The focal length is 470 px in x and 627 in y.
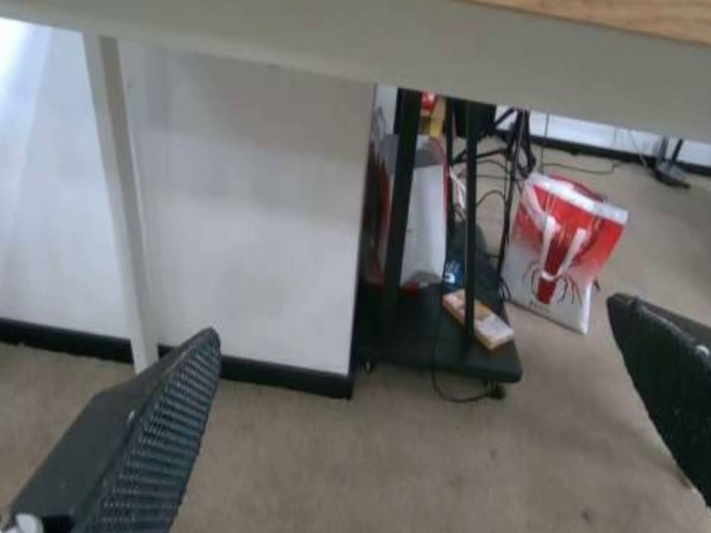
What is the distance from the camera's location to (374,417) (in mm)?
1046

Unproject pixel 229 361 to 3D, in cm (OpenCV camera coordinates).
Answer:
(-28.0, 16.2, 105.6)

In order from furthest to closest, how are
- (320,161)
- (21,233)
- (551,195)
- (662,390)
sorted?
(551,195), (21,233), (320,161), (662,390)

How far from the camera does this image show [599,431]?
1.09 metres

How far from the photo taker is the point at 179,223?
3.140 feet

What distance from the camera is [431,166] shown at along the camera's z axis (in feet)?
3.68

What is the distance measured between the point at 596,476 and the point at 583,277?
485mm

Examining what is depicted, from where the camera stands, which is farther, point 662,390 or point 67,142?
point 67,142

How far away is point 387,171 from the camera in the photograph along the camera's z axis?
1.15 meters

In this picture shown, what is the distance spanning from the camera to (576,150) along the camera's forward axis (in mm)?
2910

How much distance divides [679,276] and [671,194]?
0.96 metres

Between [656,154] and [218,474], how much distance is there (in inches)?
118.94

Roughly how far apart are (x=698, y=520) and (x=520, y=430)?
0.37 m

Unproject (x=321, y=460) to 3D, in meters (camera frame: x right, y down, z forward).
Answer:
(-0.067, 0.296, 0.944)

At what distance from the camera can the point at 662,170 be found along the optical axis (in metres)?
2.73

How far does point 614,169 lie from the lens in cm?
276.1

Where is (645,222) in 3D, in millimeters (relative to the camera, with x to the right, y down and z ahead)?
(1372, -154, 2173)

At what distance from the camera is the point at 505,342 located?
117.1cm

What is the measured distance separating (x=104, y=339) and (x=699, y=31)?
114.3 cm

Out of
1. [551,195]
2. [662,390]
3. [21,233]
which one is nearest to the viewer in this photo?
[662,390]

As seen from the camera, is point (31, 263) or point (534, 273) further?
point (534, 273)

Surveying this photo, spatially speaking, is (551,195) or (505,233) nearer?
(551,195)

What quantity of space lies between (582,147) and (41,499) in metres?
3.24
